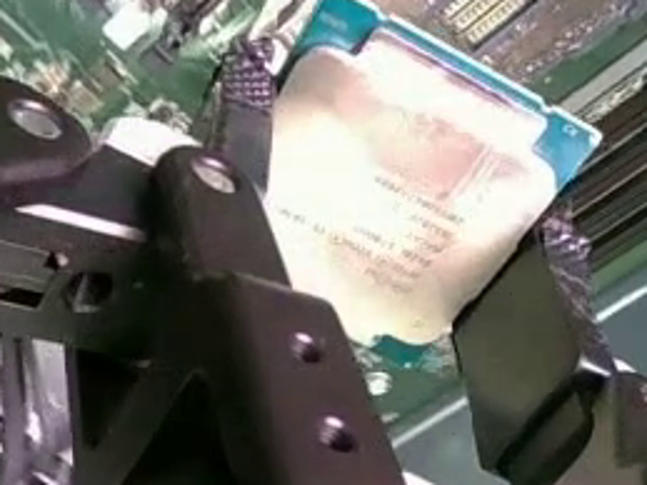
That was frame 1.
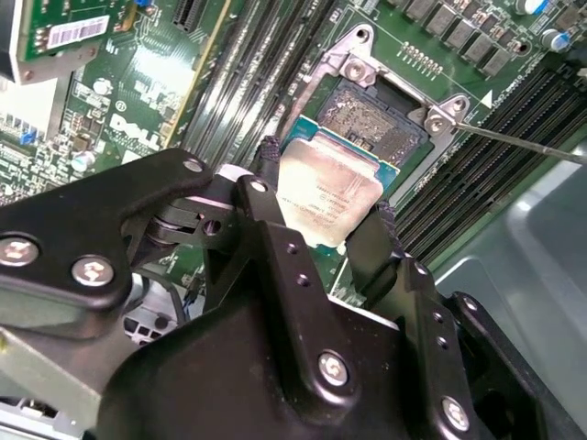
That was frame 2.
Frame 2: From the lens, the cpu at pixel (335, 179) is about 0.141 metres away.
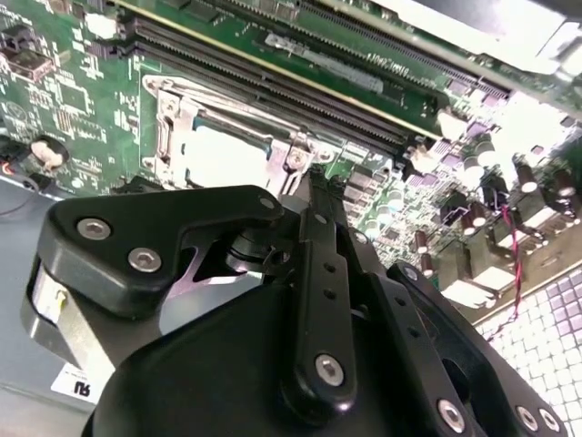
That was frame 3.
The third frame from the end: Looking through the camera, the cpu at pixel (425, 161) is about 0.145 metres away.
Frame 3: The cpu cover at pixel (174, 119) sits 0.189 metres from the camera.
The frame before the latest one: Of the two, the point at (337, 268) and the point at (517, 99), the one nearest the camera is the point at (517, 99).
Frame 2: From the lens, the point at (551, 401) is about 0.086 metres away.
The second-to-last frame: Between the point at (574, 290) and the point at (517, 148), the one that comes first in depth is the point at (574, 290).
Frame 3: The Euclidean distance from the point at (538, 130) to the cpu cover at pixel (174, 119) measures 0.172 metres.
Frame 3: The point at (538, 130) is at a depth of 0.154 metres.
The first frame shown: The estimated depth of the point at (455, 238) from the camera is 0.150 metres.
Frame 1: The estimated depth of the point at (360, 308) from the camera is 0.158 metres.
